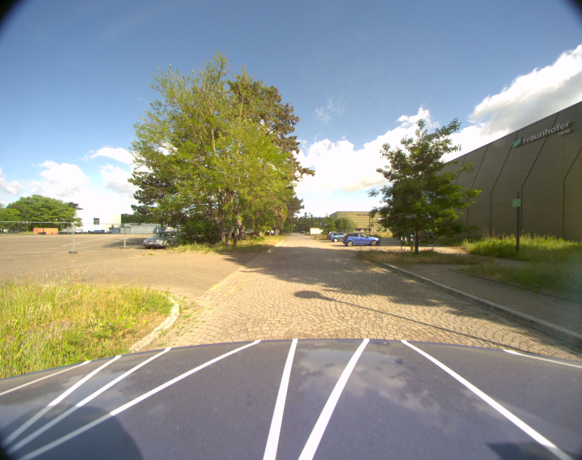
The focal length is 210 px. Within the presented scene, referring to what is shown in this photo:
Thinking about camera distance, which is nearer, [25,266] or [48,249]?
[25,266]

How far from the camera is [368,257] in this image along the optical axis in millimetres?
12235

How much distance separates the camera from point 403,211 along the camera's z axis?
10.5 metres

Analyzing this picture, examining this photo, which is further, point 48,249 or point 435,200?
point 48,249

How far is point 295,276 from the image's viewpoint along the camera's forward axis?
24.9ft

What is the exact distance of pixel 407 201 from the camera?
10412 millimetres

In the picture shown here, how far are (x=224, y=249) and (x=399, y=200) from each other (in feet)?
37.9

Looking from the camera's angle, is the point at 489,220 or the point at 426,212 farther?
the point at 489,220

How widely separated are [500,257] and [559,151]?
10858 millimetres

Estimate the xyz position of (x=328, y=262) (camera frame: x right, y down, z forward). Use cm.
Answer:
(202, 172, 1114)

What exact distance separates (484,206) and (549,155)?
633 centimetres

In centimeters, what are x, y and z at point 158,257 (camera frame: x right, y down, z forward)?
(-852, 175, 1374)

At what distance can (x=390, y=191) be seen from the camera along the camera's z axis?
480 inches

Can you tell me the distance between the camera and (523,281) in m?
5.16

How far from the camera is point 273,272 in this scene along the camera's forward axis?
8.68 metres

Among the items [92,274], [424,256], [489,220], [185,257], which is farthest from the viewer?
[489,220]

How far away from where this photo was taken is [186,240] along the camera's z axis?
1686 cm

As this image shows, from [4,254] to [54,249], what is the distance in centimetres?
345

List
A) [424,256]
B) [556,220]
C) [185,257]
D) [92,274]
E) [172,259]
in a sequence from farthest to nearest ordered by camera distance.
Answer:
[556,220] → [185,257] → [172,259] → [424,256] → [92,274]

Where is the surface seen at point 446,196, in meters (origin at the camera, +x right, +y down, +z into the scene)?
(8.09, -1.72, 10.85)

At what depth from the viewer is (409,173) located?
10.9 metres

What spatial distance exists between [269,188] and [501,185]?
21368mm

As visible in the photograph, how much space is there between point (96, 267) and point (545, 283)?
15.8m
